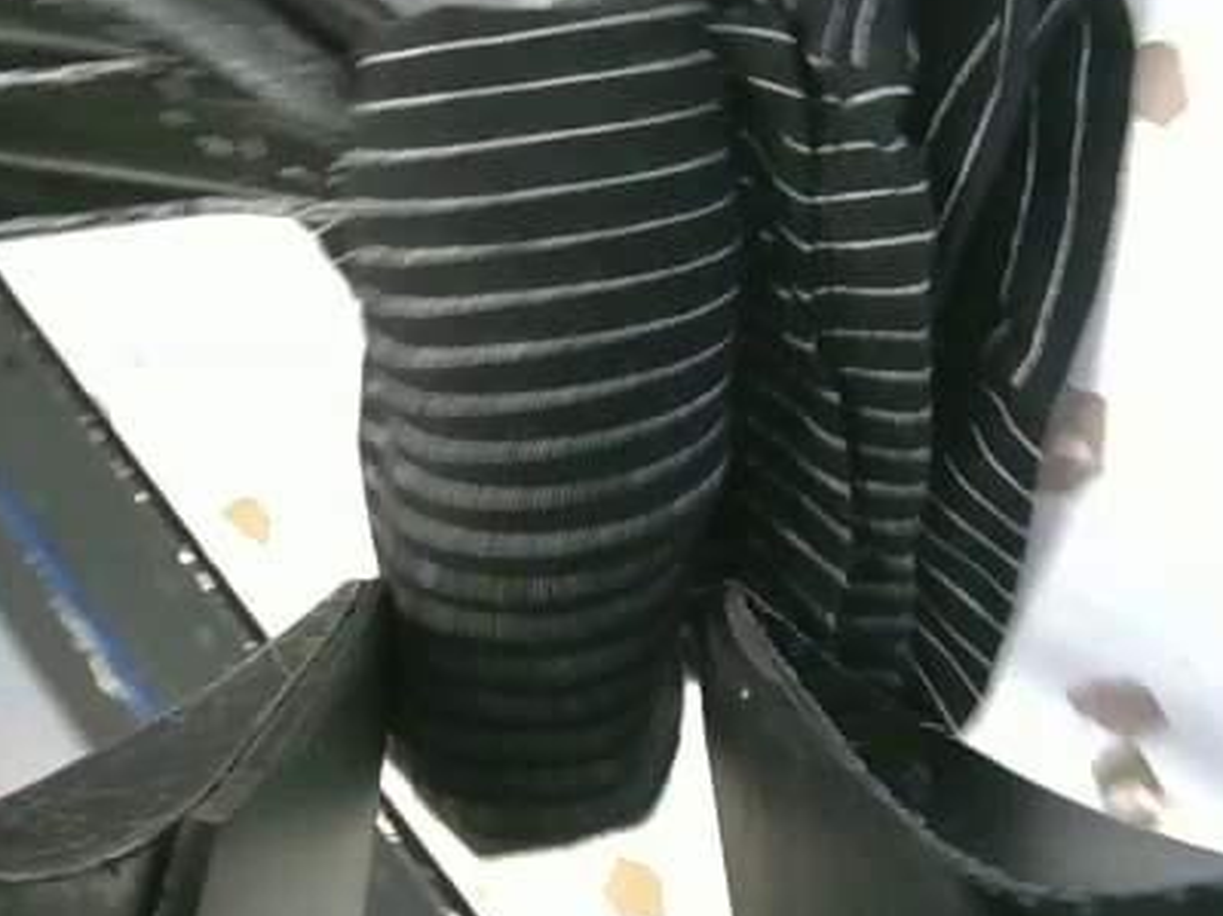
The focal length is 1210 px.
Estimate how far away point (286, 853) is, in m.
0.09
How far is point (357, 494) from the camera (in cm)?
22.9
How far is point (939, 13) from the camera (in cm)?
11.8
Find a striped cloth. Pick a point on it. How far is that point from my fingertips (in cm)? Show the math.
Where the fingertips would meet: at (540, 605), depth ≈ 14.9 cm
Striped cloth: at (721, 249), depth ≈ 12.3 cm
Forward = object depth - fingertip depth = 12.3 - 14.9 = -2.6 cm
Right of the fingertips ≈ 1.9 cm
Down from the fingertips ≈ -3.9 cm
Total distance = √(forward² + right² + down²) = √((-2.6)² + 1.9² + (-3.9)²) = 5.1 cm
